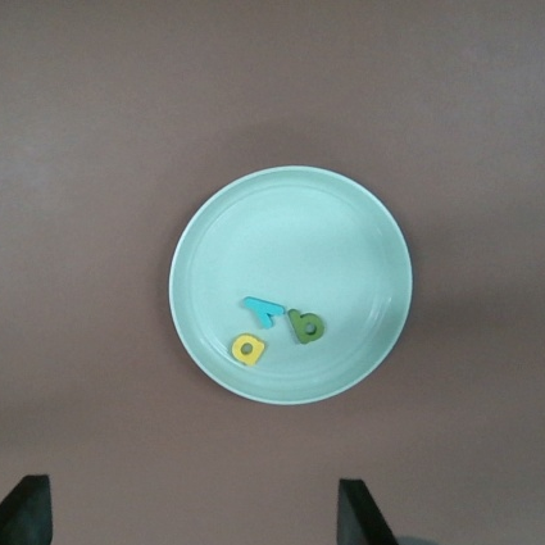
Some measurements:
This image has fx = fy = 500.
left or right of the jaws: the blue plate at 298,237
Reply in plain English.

With respect to the fingers, the blue plate at 298,237 is located on the right.

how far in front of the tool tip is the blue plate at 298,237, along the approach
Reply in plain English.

To be level with the blue plate at 298,237, the gripper must still advance 10.4in.

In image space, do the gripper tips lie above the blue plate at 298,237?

No.

